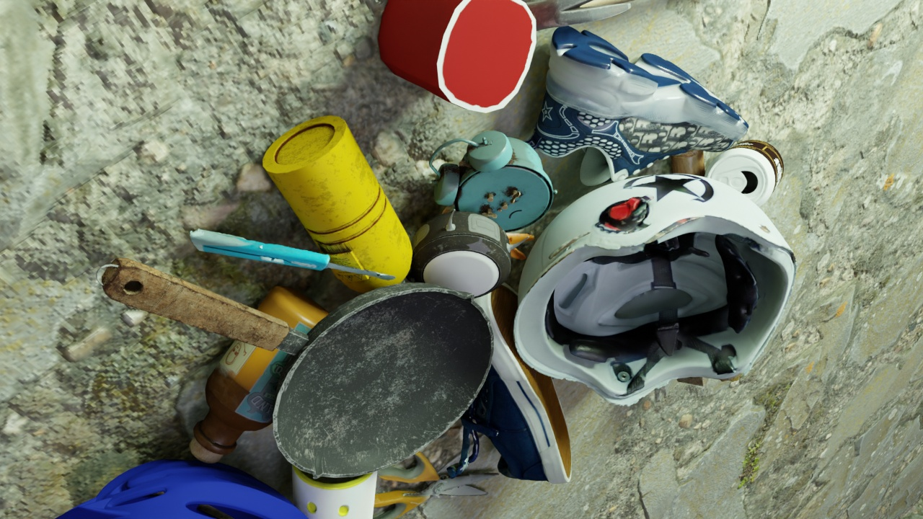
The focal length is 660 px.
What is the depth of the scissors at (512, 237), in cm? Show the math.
Opposite edges: (441, 211), (532, 240)
Real size across the line of sight ≈ 9.5 cm
Size in pixels = √((532 − 441)² + (240 − 211)²) = 96 px
Distance = focal length × real size / size in pixels = 660 × 9.5 / 96 = 65.3 cm
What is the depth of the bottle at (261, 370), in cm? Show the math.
Opposite edges: (293, 291), (205, 462)
Real size across the line of sight ≈ 16.2 cm
Size in pixels = √((293 − 205)² + (462 − 291)²) = 192 px
Distance = focal length × real size / size in pixels = 660 × 16.2 / 192 = 55.7 cm
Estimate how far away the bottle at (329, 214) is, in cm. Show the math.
Opposite edges: (294, 126), (389, 285)
Real size across the line of sight ≈ 15.2 cm
Size in pixels = √((389 − 294)² + (285 − 126)²) = 185 px
Distance = focal length × real size / size in pixels = 660 × 15.2 / 185 = 54.2 cm
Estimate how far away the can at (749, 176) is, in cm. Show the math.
Opposite edges: (715, 158), (774, 190)
Real size across the line of sight ≈ 7.7 cm
Size in pixels = √((774 − 715)² + (190 − 158)²) = 67 px
Distance = focal length × real size / size in pixels = 660 × 7.7 / 67 = 75.9 cm
